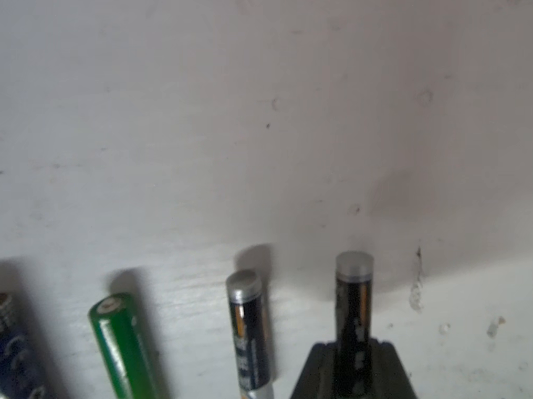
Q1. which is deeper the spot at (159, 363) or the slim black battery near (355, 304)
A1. the spot at (159, 363)

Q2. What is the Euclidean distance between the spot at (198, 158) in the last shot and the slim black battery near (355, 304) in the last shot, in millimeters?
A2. around 53 mm

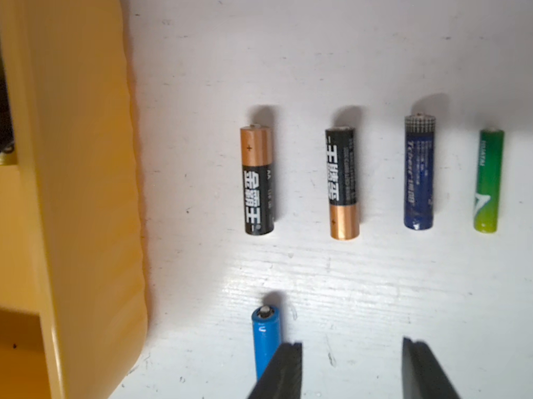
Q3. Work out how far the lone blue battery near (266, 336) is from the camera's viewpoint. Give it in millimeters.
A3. around 188 mm

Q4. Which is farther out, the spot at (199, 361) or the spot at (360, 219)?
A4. the spot at (199, 361)

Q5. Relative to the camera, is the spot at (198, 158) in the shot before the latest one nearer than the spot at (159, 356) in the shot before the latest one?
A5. yes

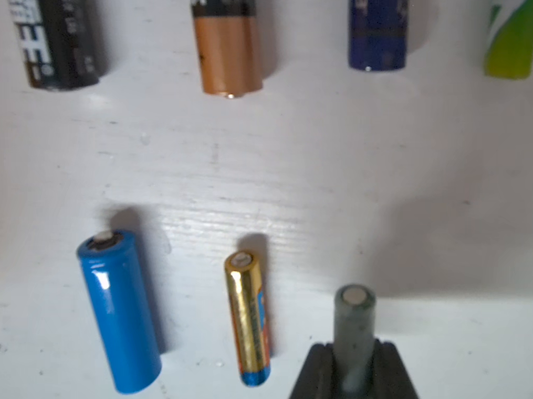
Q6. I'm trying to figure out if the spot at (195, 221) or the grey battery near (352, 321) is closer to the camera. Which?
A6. the grey battery near (352, 321)

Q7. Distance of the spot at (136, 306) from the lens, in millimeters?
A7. around 120 mm

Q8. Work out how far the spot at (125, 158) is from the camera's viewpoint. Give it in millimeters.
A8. around 109 mm

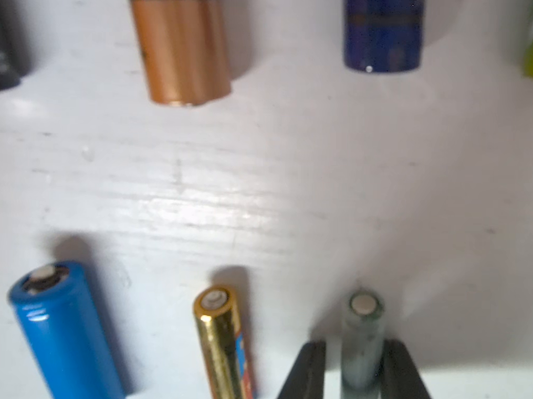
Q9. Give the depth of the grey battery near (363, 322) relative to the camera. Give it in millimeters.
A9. around 80 mm

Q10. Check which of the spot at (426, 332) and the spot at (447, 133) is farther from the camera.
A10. the spot at (426, 332)

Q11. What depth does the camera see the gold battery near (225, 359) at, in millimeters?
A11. around 94 mm

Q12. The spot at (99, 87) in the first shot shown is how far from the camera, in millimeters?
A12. around 94 mm

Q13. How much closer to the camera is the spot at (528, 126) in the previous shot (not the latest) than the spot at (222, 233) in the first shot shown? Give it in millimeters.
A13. 30 mm

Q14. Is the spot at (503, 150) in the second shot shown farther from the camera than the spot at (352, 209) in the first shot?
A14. yes

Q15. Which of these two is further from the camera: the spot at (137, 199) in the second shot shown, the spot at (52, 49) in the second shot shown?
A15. the spot at (137, 199) in the second shot shown

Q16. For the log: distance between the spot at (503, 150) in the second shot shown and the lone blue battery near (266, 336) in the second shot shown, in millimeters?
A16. around 140 mm

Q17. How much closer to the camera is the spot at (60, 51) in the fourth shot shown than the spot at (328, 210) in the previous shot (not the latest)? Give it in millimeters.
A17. 23 mm

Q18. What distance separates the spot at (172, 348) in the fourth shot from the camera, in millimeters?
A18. around 110 mm

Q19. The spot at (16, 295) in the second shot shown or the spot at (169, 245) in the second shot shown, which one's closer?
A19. the spot at (169, 245) in the second shot shown

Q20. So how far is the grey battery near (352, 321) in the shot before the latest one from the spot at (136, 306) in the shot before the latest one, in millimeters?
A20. around 68 mm

